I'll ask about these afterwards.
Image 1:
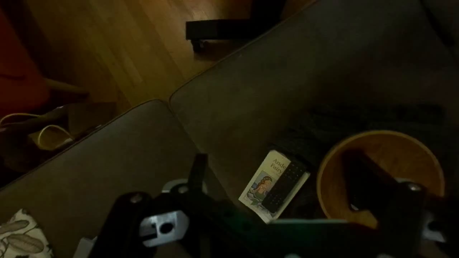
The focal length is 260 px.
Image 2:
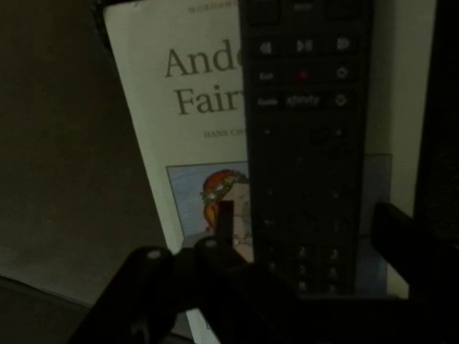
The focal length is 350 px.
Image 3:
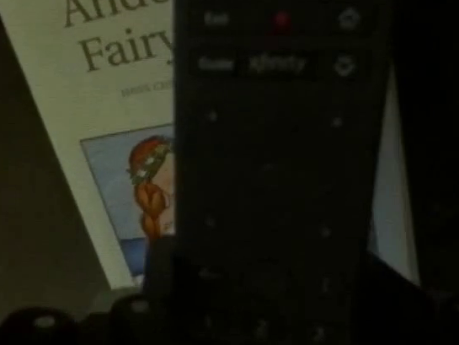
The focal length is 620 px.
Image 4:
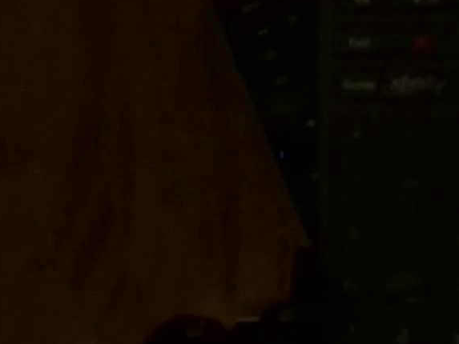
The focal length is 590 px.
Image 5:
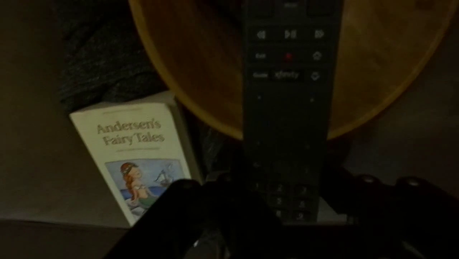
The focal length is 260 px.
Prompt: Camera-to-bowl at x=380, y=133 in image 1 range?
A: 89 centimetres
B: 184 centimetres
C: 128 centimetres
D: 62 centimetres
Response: D

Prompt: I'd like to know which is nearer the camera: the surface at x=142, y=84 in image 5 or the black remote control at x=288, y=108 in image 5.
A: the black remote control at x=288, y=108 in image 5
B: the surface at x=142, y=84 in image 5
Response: A

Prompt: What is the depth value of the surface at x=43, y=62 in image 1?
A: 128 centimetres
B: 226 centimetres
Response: A

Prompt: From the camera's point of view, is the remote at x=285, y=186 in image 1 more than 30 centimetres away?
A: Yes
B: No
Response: A

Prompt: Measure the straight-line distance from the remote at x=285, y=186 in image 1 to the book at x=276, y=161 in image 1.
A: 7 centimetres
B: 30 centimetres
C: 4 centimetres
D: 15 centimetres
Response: A

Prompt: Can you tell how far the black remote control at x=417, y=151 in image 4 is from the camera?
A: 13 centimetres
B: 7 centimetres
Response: A

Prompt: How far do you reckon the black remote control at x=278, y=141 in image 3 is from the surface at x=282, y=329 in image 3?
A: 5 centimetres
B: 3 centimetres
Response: A

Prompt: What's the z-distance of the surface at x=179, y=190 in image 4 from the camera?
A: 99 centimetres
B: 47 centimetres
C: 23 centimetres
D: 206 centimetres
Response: C

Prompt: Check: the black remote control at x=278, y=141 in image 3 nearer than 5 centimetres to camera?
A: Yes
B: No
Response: B

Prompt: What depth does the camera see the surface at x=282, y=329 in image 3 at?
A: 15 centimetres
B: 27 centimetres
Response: A

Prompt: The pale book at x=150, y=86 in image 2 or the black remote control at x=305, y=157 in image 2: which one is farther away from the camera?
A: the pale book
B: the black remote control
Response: A

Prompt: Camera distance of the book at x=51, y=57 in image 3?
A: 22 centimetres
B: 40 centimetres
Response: A

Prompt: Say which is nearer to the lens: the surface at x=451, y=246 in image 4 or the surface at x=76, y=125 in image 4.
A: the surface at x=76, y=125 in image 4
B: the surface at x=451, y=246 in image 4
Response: B

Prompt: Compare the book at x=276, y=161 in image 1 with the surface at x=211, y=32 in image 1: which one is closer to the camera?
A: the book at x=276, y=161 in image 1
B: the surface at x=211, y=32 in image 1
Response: A

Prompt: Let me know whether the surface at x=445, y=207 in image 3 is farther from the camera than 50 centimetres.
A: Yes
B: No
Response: B

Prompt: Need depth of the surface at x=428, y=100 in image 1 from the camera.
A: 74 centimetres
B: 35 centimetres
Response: A

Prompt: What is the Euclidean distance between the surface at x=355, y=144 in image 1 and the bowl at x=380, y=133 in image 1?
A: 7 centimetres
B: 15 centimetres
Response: A

